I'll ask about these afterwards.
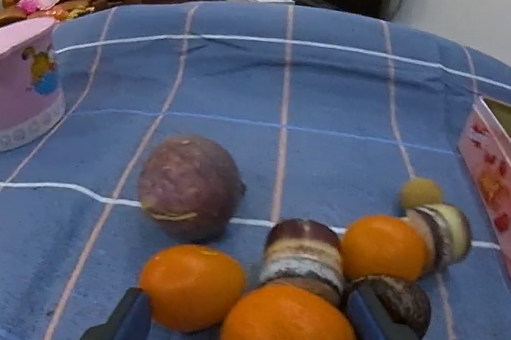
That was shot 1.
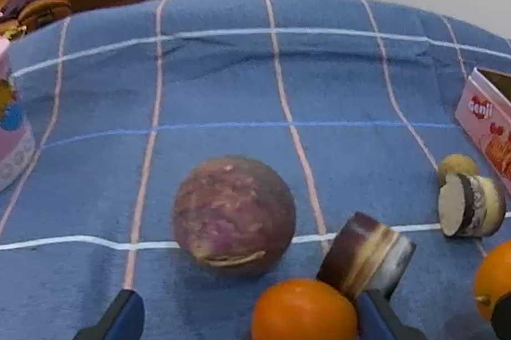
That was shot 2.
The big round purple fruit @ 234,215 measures 5 cm across.
